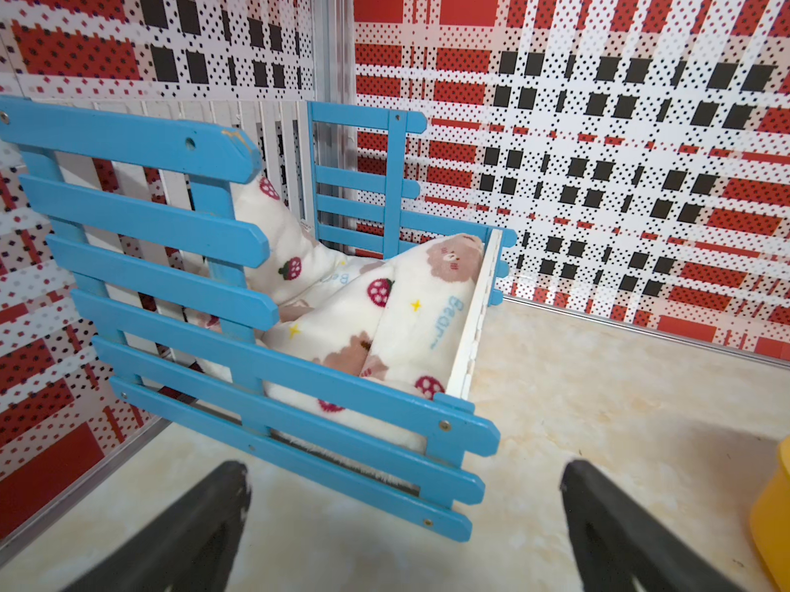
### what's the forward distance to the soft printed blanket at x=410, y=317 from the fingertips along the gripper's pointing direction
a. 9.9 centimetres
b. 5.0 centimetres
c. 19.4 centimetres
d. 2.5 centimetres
c

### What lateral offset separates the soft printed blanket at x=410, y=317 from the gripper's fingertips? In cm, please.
right by 0.9 centimetres

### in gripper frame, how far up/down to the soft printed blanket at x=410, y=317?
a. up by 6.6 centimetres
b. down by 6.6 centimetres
b

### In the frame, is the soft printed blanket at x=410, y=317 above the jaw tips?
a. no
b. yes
b

